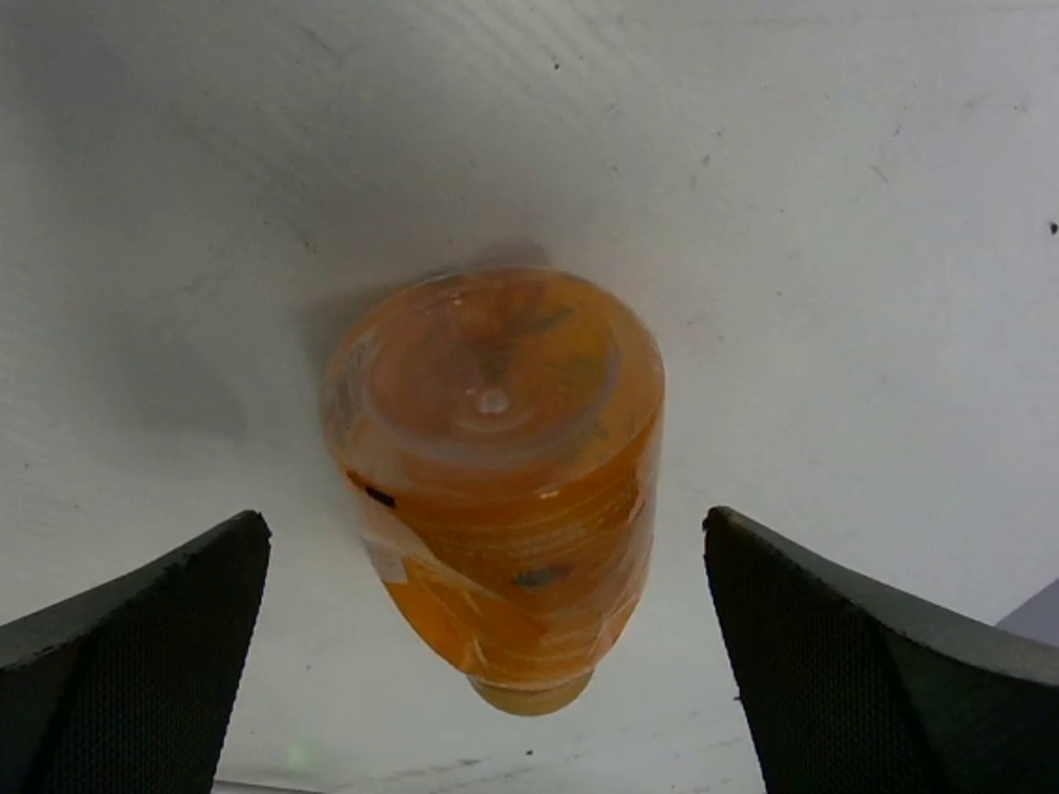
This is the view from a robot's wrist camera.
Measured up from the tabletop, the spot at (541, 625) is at 2.4 in.
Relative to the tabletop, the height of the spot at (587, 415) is 1.9 in.
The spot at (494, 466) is 2.1 in above the tabletop.
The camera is 5.5 in above the tabletop.
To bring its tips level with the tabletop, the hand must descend 1.4 in.
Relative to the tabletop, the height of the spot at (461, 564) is 2.3 in.
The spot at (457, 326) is 0.8 in above the tabletop.
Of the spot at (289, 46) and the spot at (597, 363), the spot at (597, 363) is higher.
